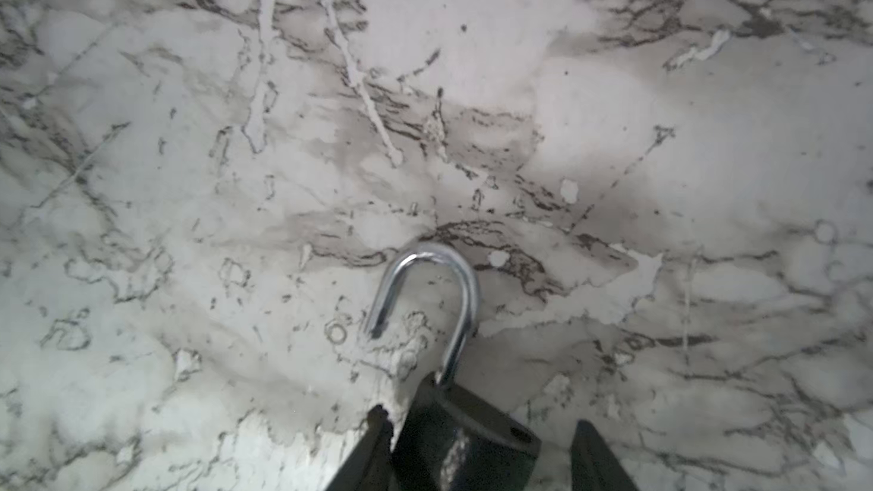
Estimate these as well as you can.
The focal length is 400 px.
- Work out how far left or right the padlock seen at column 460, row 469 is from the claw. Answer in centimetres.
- left by 0.5 centimetres
